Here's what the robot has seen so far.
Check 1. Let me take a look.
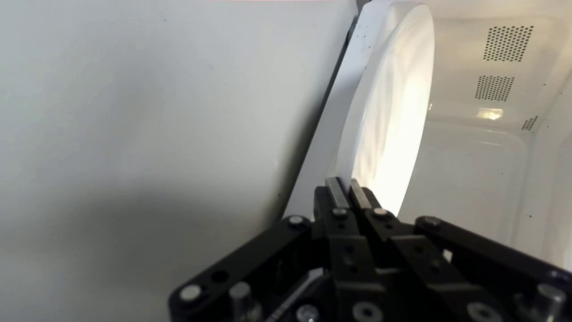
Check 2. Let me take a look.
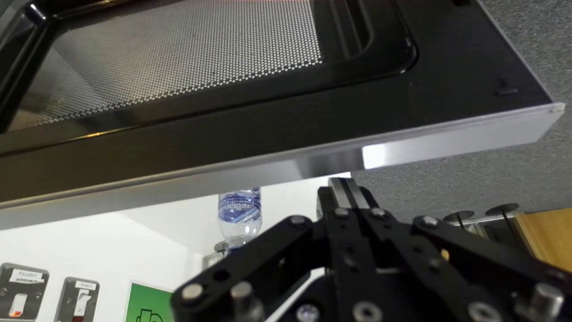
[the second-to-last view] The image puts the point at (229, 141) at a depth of twenty-three centimetres.
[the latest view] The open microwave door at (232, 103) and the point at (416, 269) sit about eleven centimetres from each other.
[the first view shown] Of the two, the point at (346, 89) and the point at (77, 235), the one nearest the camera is the point at (77, 235).
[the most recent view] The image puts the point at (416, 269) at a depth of nine centimetres.
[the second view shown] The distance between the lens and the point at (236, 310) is nine centimetres.
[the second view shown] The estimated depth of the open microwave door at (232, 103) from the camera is fifteen centimetres.
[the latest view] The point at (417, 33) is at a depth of fifteen centimetres.
